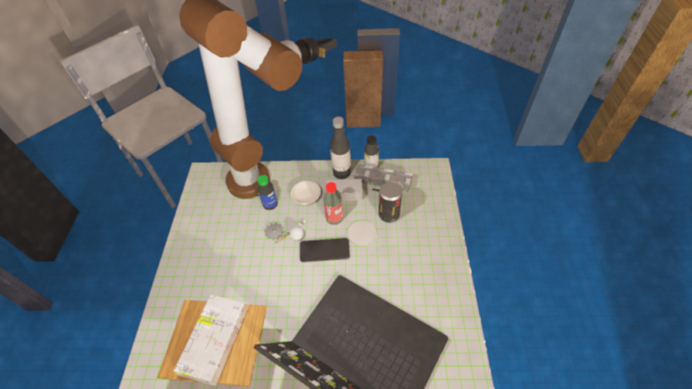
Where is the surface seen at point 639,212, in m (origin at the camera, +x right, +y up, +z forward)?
(1.663, -0.103, 2.324)

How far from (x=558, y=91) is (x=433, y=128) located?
2.582 ft

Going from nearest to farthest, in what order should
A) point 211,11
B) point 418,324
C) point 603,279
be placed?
point 211,11 → point 418,324 → point 603,279

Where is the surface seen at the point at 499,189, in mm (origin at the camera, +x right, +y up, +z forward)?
(922, 30, 2464)

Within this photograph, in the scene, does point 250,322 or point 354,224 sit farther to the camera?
point 354,224

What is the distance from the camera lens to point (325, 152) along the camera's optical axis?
2708 mm

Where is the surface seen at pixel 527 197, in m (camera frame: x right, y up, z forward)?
(1.069, -0.021, 2.417)

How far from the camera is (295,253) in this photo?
3.896 feet

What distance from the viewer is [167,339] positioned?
3.432 ft

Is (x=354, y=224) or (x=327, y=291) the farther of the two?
(x=354, y=224)

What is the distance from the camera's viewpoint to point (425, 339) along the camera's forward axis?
101.0 centimetres

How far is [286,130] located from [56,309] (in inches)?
65.57

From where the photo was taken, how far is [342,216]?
1241 millimetres

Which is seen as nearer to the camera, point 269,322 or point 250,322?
point 250,322

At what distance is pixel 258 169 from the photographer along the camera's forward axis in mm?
1325

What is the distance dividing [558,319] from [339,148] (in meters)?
1.469

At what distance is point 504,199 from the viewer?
7.927 ft

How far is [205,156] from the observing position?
8.951 feet

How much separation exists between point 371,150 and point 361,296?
0.459 metres

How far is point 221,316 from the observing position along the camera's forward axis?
35.56 inches

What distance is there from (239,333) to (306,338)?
18.3 cm

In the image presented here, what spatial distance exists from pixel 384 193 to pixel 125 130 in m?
1.731

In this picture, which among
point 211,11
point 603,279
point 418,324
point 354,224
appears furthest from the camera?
point 603,279
